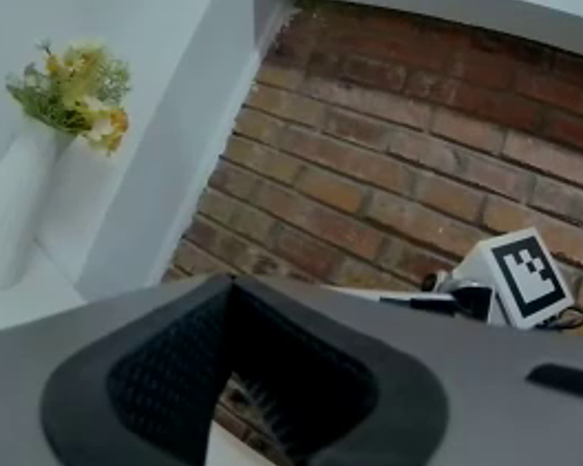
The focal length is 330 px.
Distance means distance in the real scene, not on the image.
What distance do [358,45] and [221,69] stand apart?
0.269 m

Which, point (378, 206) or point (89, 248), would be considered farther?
point (378, 206)

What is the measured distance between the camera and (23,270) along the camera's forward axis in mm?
393

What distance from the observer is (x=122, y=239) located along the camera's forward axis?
533 mm

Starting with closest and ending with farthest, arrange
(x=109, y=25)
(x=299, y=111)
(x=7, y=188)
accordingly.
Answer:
(x=7, y=188), (x=109, y=25), (x=299, y=111)

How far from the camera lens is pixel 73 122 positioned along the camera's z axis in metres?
0.318

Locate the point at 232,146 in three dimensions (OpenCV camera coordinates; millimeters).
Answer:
(-113, -165, 629)

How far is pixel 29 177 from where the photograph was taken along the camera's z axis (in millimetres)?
325

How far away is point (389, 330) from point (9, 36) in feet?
1.772

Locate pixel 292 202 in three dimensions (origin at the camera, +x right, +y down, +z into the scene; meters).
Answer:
(0.002, -0.053, 0.594)

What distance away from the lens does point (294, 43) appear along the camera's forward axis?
0.600m

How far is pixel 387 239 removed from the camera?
0.550 meters

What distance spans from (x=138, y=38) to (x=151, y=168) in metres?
0.237

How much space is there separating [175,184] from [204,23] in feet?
0.973

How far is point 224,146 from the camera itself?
63.3 centimetres

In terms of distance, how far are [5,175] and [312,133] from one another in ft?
1.603

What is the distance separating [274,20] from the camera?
59.4 cm

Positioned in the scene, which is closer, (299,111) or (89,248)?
(89,248)

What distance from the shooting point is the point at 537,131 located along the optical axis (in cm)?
48.6

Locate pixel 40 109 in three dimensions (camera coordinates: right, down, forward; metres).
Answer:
(-0.285, -0.125, 0.295)

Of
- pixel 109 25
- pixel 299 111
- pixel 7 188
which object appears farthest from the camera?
pixel 299 111

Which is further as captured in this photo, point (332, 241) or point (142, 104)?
point (332, 241)

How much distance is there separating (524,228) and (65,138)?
0.662 meters
